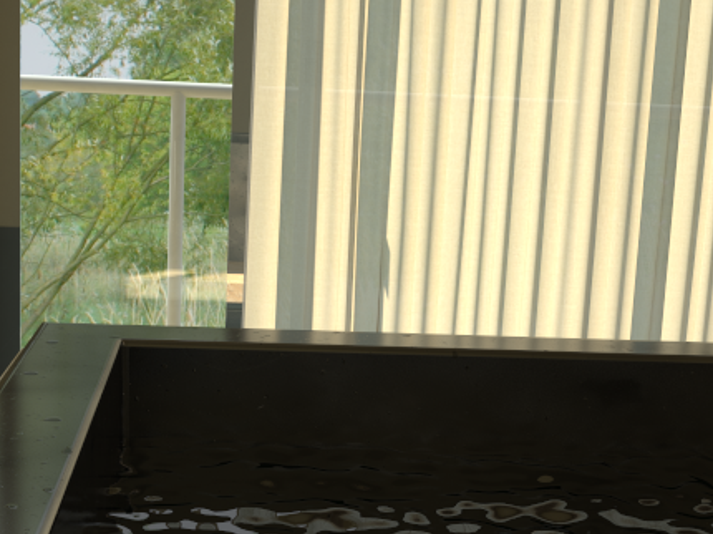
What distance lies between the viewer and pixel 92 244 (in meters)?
3.90

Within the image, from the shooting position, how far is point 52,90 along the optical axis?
384 cm

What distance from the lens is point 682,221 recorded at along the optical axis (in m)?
3.83

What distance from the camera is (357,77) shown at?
369cm

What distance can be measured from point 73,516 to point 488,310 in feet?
9.21

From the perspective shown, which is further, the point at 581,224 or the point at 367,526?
the point at 581,224

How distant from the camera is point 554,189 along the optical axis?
12.3 ft

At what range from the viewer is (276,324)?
3.77 m

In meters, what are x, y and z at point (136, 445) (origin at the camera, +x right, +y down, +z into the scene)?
(-0.23, 0.19, 1.55)

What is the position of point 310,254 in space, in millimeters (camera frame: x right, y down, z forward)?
(-115, -30, 3730)

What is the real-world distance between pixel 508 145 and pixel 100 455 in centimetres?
261

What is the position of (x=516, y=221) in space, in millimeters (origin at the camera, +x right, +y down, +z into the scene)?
(407, -114, 3765)

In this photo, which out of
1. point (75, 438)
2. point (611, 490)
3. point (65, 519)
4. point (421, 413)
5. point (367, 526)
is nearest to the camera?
point (65, 519)

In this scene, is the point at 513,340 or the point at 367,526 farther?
the point at 513,340

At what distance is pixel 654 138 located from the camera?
3792 millimetres

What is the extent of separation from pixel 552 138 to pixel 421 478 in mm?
2382

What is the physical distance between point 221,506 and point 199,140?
262 centimetres

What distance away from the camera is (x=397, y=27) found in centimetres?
368

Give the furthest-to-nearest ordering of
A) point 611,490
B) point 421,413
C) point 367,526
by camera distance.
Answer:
point 421,413
point 611,490
point 367,526

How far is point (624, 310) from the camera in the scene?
3.82 meters

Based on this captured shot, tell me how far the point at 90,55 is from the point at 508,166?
43.7 inches

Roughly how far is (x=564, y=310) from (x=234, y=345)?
7.75 ft
